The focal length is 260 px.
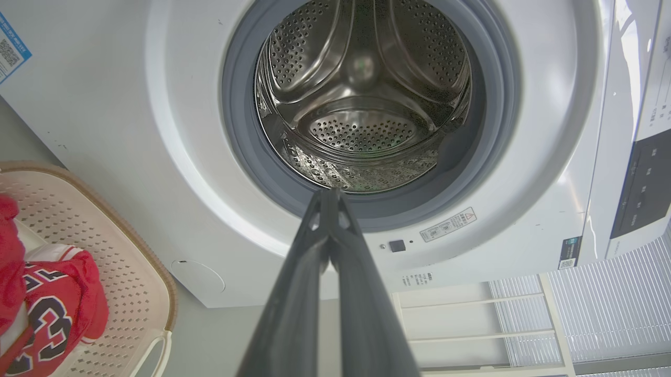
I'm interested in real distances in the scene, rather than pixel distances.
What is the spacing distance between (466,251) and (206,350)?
1.966ft

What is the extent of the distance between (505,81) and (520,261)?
10.64 inches

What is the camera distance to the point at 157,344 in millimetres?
431

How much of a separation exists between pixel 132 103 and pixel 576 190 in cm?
56.2

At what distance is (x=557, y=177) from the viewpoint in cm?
30.2

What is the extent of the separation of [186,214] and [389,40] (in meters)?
0.551

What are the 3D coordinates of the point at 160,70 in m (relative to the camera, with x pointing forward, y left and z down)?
(0.305, 0.206, -0.134)

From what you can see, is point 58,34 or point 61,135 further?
point 61,135

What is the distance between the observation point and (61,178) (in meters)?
0.304

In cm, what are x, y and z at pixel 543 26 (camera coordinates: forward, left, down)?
(23.7, -20.1, -14.9)

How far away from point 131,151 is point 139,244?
133 mm

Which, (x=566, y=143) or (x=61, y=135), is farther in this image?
(x=61, y=135)

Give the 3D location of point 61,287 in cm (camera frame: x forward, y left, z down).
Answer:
(31.9, 35.0, 13.6)

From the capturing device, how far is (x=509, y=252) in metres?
0.373

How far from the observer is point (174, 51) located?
0.296 metres

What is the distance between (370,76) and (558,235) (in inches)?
19.82

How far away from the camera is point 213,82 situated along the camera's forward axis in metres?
0.314

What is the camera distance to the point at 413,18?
0.553 m

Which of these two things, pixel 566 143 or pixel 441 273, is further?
pixel 441 273

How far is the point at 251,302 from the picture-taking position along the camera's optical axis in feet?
1.784

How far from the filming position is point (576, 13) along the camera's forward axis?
0.222m
